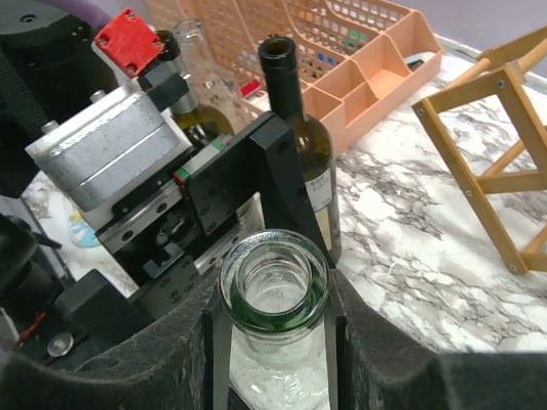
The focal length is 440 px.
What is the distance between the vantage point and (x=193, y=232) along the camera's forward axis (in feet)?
0.79

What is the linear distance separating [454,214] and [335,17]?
390 mm

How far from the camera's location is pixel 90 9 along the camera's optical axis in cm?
20.2

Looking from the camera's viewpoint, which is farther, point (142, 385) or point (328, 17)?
point (328, 17)

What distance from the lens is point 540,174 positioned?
0.40m

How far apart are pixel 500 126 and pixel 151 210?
0.60 metres

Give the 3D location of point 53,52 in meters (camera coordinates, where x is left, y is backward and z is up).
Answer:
(0.097, -0.204, 0.068)

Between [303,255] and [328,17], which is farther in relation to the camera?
[328,17]

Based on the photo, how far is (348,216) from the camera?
23.14 inches

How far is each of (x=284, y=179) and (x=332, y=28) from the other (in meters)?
0.62

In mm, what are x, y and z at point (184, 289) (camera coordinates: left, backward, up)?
(49, -248, -47)

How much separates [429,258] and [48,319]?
0.48 m

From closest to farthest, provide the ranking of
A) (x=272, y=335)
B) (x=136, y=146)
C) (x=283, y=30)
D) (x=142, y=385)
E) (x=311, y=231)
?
(x=142, y=385), (x=272, y=335), (x=136, y=146), (x=311, y=231), (x=283, y=30)

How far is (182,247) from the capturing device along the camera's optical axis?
240 mm

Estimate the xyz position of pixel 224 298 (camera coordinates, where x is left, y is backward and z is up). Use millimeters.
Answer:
(14, -124, -26)

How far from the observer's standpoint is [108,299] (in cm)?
19.0

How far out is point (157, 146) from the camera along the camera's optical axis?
0.17m

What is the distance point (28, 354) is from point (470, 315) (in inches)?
20.40

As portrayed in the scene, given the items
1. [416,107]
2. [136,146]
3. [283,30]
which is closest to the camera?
[136,146]

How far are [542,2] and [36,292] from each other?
2.612 ft

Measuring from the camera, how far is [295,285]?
0.13 metres

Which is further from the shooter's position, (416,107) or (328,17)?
(328,17)

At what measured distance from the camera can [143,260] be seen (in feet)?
0.76
